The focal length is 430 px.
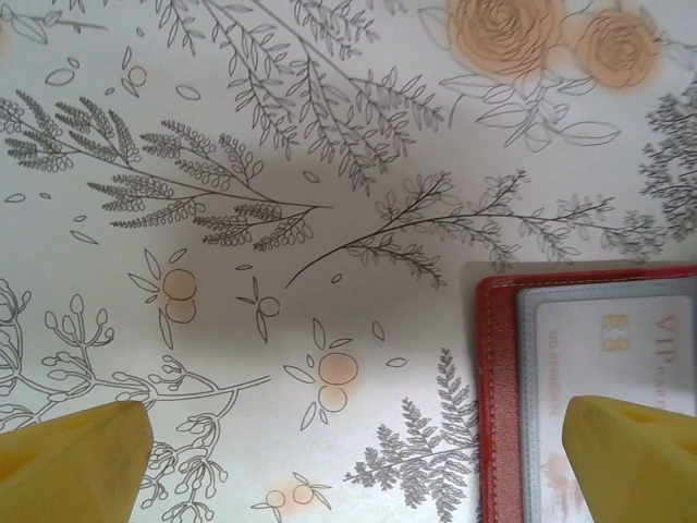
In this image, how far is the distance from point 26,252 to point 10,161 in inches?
1.13

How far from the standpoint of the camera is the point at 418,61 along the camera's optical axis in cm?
14.0

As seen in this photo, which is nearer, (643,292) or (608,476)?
(608,476)

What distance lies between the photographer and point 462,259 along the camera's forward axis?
0.142 meters

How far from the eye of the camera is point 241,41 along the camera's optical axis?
13.6cm

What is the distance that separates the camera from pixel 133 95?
0.440ft

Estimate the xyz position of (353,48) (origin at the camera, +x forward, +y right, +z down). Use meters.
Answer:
(0.138, 0.000, -0.070)

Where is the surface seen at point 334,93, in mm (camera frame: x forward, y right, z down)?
(138, -6, -55)

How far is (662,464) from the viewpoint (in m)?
0.066

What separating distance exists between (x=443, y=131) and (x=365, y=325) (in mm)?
69

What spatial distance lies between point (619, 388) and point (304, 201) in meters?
0.119

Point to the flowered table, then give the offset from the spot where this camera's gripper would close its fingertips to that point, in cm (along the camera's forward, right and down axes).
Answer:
[328, 163], offset (4.5, -1.0, -6.6)

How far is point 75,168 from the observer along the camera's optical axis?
13.3 centimetres

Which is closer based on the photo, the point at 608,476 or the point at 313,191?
the point at 608,476

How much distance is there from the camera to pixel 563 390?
136 mm

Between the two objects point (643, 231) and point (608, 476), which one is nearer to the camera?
point (608, 476)

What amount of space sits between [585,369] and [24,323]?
18.0 cm

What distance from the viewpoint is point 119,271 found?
13.5cm
